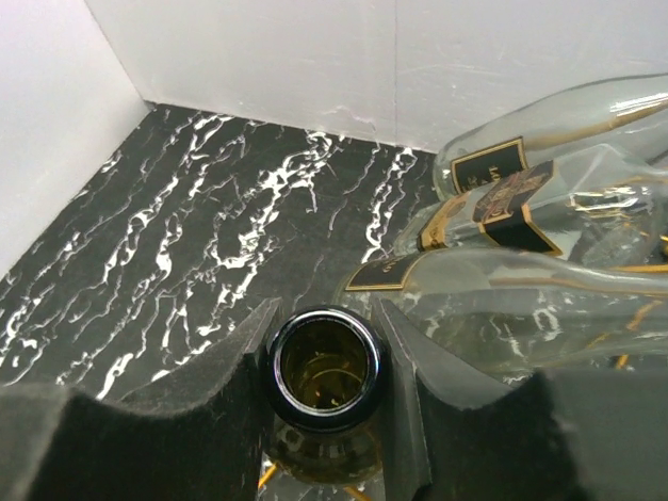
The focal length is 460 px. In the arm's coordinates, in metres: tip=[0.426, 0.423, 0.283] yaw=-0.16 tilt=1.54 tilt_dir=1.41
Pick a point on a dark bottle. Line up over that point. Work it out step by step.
Dark bottle: at (324, 367)
Spot straight below the gripper: (374, 477)
Offset right in the picture ≈ 0.006 m, after correcting for the viewing angle (in raw pixels, the point is left of the landing spot)
Offset up in the picture ≈ -0.024 m, after correcting for the viewing angle (in raw pixels, the point is above the landing spot)
Picture right, in the arm's axes = (cos(yaw), sin(yaw)) = (cos(-0.16), sin(-0.16)) = (0.987, -0.159)
Picture up, in the arm's axes = (-sin(yaw), cos(yaw)) = (0.159, 0.987)
Move = offset right * picture right + offset up * picture up = 0.006 * (0.987, -0.159) + (-0.024) * (0.159, 0.987) = (0.002, -0.025) m
Goal = tip + move = (0.426, 0.423) + (0.002, -0.025) = (0.428, 0.398) m
Distance to move = sqrt(0.002^2 + (-0.025)^2) = 0.025 m
Lined up before moving (within 0.02 m)? 0.025 >= 0.02, so no
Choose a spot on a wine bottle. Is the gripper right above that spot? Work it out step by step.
Wine bottle: at (644, 114)
Spot straight below the gripper: (374, 477)
Offset right in the picture ≈ 0.201 m
Offset up in the picture ≈ 0.168 m
Picture right, in the arm's axes = (cos(yaw), sin(yaw)) = (cos(-0.16), sin(-0.16)) = (0.987, -0.159)
Picture up, in the arm's axes = (-sin(yaw), cos(yaw)) = (0.159, 0.987)
Move = offset right * picture right + offset up * picture up = 0.201 * (0.987, -0.159) + 0.168 * (0.159, 0.987) = (0.225, 0.134) m
Goal = tip + move = (0.426, 0.423) + (0.225, 0.134) = (0.651, 0.557) m
Distance to move = sqrt(0.225^2 + 0.134^2) = 0.262 m
Lined up (within 0.02 m)? 0.262 >= 0.02, so no
